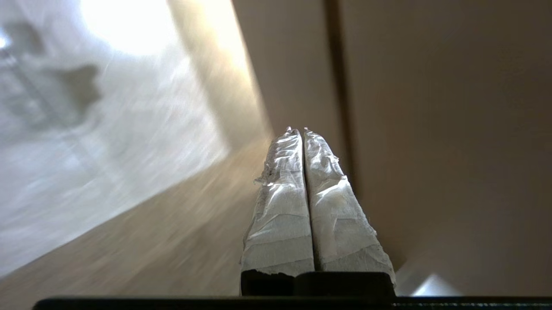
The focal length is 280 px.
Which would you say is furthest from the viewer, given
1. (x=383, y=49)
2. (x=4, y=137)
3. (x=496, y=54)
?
(x=4, y=137)

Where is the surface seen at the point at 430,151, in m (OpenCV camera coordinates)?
(0.182, -0.006, 0.330)

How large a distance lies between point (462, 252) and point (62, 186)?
878mm

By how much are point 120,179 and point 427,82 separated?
798 millimetres

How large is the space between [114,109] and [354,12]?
646 mm

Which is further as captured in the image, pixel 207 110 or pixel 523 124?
pixel 207 110

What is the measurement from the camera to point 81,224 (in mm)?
773

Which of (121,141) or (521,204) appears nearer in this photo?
(521,204)

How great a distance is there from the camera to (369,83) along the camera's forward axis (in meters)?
0.350

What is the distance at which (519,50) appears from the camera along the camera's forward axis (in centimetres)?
20.8

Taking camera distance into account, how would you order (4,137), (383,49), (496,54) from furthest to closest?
1. (4,137)
2. (383,49)
3. (496,54)

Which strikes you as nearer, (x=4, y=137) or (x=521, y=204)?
(x=521, y=204)

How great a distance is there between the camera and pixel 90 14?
610 mm

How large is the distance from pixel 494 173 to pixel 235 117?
2.448 feet

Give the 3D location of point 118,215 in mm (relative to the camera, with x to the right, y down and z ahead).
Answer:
(-470, 174, 816)

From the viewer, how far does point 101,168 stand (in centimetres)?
74.9

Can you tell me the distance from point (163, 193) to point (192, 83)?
13.54 inches

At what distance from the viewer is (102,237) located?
2.455ft

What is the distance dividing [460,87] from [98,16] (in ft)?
2.378

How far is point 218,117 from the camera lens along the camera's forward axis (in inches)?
34.73

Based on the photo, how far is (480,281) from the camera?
0.379 meters

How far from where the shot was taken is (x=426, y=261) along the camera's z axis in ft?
1.479

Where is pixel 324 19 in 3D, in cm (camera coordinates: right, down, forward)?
(6.0, -17.8, 35.7)
